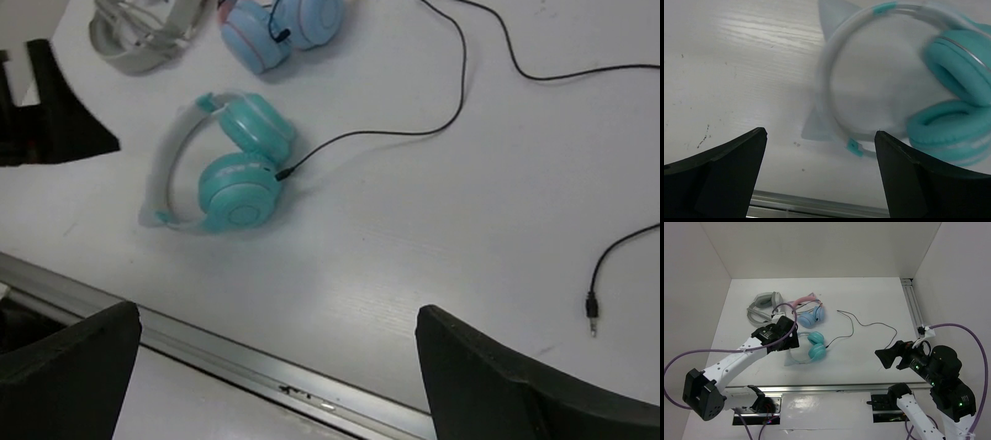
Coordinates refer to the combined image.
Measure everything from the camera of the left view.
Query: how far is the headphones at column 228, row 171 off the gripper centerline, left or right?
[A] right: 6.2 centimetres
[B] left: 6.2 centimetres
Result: [B] left: 6.2 centimetres
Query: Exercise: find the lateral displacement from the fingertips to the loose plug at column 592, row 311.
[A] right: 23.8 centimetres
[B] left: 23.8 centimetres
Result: [A] right: 23.8 centimetres
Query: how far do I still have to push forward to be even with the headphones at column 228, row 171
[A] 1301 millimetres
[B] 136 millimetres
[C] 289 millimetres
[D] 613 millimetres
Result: [C] 289 millimetres
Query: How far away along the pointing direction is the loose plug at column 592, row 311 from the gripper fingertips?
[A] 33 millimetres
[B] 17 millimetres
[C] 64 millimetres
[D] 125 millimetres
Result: [D] 125 millimetres
